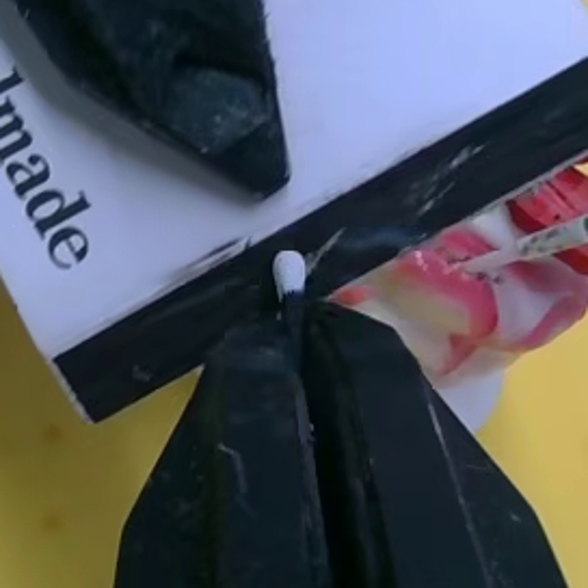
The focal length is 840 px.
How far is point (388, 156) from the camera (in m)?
0.110
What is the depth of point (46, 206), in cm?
10.9
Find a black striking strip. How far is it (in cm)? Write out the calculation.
Location: (578, 109)
Edge pixels: (328, 204), (365, 270)
Apparent size = √((365 − 328)² + (270 − 204)²) = 76 px
True size ≈ 1.0 cm
Depth = focal length × true size / apparent size = 840 × 1.0 / 76 = 11.1 cm
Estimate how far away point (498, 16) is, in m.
0.112
